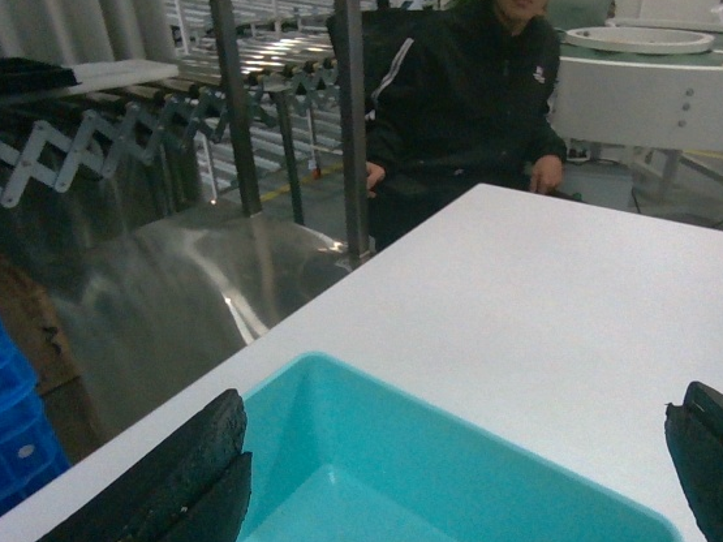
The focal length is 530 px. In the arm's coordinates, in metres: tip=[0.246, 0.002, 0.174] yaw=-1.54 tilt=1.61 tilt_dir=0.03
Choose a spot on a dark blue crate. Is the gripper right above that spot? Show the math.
Dark blue crate: pixel (14, 420)
Going straight down, the gripper lands: below the image
Offset right in the image ≈ -0.317 m
Offset up in the image ≈ 0.228 m
Image right, in the arm's axes = (cos(yaw), sin(yaw)) = (cos(-1.54), sin(-1.54)) = (0.031, -1.000)
Image up, in the arm's axes = (-sin(yaw), cos(yaw)) = (1.000, 0.031)
Move = offset right × image right + offset up × image up = -0.317 × (0.031, -1.000) + 0.228 × (1.000, 0.031) = (0.218, 0.324) m
Target = tip + move = (0.246, 0.002) + (0.218, 0.324) = (0.464, 0.326) m
Distance to move = √(0.218² + 0.324²) = 0.391 m
Lined up (within 0.02 m)? 0.391 ≥ 0.02, so no
